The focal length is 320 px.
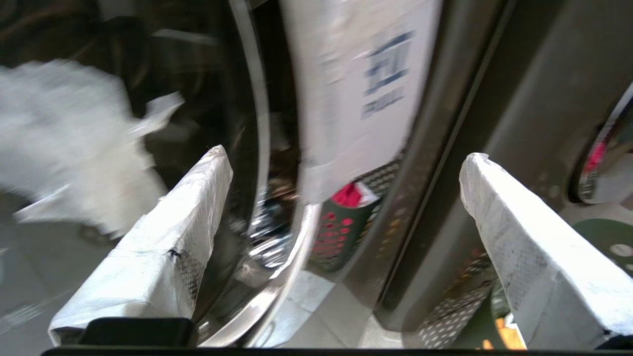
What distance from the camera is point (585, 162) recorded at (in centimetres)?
31.9

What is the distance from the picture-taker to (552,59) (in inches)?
7.71

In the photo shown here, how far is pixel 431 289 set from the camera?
44.2cm

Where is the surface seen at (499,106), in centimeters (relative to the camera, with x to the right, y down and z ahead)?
(12.6, -5.0, 21.9)

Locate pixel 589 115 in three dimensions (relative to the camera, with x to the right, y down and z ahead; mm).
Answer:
(221, -51, 256)

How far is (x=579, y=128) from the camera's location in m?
0.265

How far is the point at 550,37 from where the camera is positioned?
184 millimetres

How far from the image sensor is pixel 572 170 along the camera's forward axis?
323 millimetres

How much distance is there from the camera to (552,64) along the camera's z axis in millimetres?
199

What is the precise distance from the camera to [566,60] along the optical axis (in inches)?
7.85

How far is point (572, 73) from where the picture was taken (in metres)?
0.211
